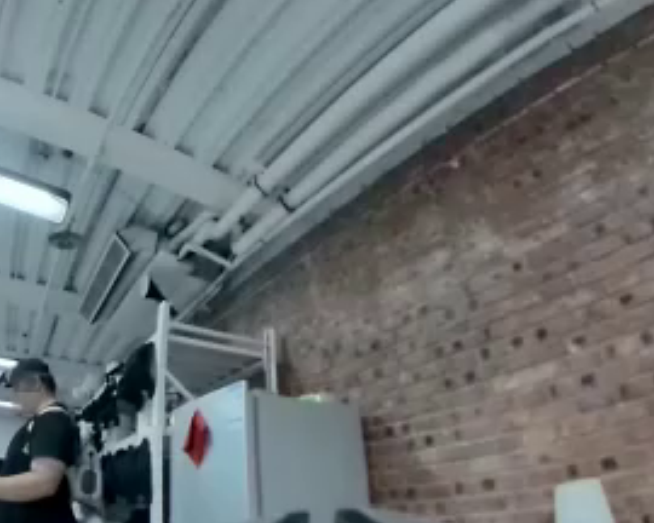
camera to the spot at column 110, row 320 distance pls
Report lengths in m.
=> The spot at column 110, row 320 sits about 2.74 metres away.
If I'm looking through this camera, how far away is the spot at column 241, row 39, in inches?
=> It's 59 inches away.
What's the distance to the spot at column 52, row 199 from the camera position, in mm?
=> Roughly 1523 millimetres.
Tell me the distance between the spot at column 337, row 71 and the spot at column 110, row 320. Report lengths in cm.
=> Just about 253 centimetres.
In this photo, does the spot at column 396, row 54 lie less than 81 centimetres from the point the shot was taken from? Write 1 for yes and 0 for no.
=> 0
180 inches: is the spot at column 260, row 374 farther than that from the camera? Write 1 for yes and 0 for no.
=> 0
